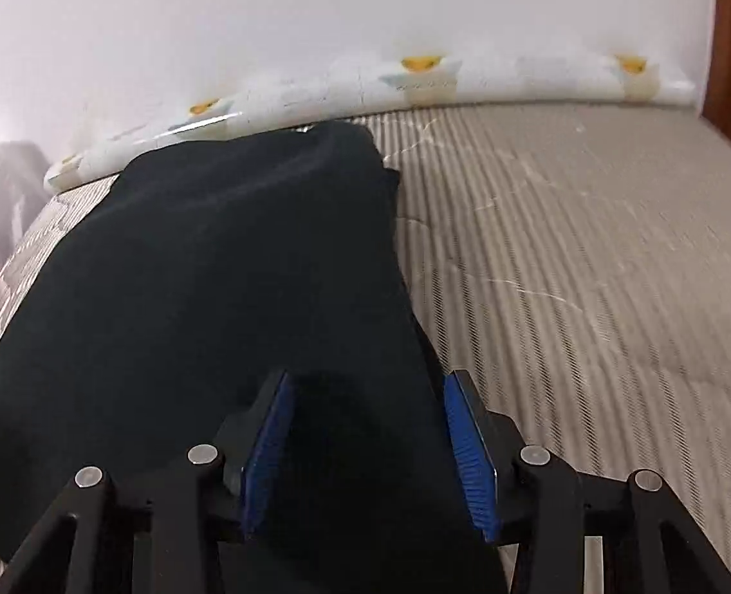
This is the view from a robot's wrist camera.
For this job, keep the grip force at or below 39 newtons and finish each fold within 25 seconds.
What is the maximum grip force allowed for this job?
39 newtons
What's the straight distance from the surface at <458, 542> over to the garment at <206, 304>, in cm? No need to be exact.
14
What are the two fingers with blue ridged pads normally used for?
Gripping and holding objects
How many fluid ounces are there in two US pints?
Two US pints equal 32 US fluid ounces.
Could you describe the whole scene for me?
A large piece of black fabric lies spread over a beige striped surface. Behind it, a long white roll with yellow-orange markings rests against a pale wall. Two dark gripper fingers with blue pads reach in from the bottom of the view.
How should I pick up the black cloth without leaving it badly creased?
Lift it gently by two corners or along one edge, and smooth it out as you set it down.
What is the depth value of the garment at <206, 304>, in cm? No need to be exact.
17
Do you think the surface at <251, 224> or the surface at <339, 407> is closer to the camera?
surface at <339, 407>
Depth reading at the surface at <334, 331>, in cm? No need to be exact.
16
